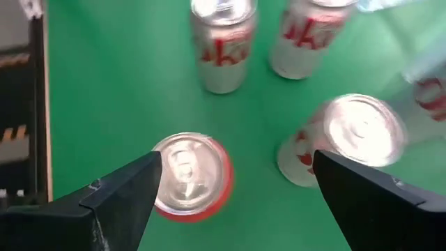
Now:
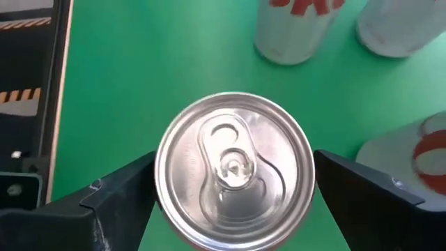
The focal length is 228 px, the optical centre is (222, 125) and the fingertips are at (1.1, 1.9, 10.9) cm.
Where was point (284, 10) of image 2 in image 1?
[210, 64]
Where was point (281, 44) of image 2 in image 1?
[215, 82]
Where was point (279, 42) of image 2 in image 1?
[213, 81]
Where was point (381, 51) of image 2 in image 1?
[287, 76]
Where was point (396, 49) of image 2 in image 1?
[295, 75]
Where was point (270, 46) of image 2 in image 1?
[208, 83]
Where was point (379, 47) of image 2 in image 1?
[285, 74]
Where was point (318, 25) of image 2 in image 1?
[236, 69]
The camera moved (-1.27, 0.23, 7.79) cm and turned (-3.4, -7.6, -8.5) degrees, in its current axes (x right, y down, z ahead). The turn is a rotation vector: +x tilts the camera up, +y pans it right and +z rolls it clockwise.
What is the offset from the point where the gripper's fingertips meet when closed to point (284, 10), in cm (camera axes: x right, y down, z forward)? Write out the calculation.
Same point in image 1: (210, 64)
Lens distortion: small
With the camera's turn undone = (210, 64) rotated by (3.4, 7.6, 8.5) degrees = (251, 50)
Disparity in y = 50 − 10 = 40 px
Pixels from centre = 50 − 125 = -75 px
Depth = (focal length × move down − pixels from centre × move ahead) / disparity = (228 × 0.23 − (-75) × 7.79) / 40 = (52.44 − (-584.25)) / 40 = 636.69 / 40 = 15.9 cm
Right of the camera = (x − centre x) × depth / focal length = (284 − 222) × 15.9 / 228 = 4.3 cm
Down from the camera = (y − centre y) × depth / focal length = (10 − 125) × 15.9 / 228 = -8.0 cm
From the fingertips = (right, down, depth) − fingertips = (4.3, -8.0, 15.9) − (1.1, 1.9, 10.9) = (3.2, -9.9, 5.0) cm
Between the fingers? no
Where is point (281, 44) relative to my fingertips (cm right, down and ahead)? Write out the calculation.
Same point in image 1: (215, 82)
Lens distortion: small
With the camera's turn undone = (215, 82) rotated by (3.4, 7.6, 8.5) degrees = (253, 69)
Disparity in x = 253 − 281 = -28 px
Pixels from centre = 253 − 222 = 31 px
Depth = (focal length × move right − pixels from centre × move ahead) / disparity = (228 × (-1.27) − 31 × 7.79) / (-28) = (-289.56 − 241.49) / (-28) = -531.05 / (-28) = 19.0 cm
Right of the camera = (x − centre x) × depth / focal length = (281 − 222) × 19.0 / 228 = 4.9 cm
Down from the camera = (y − centre y) × depth / focal length = (44 − 125) × 19.0 / 228 = -6.8 cm
From the fingertips = (right, down, depth) − fingertips = (4.9, -6.8, 19.0) − (1.1, 1.9, 10.9) = (3.8, -8.7, 8.1) cm
Between the fingers? no
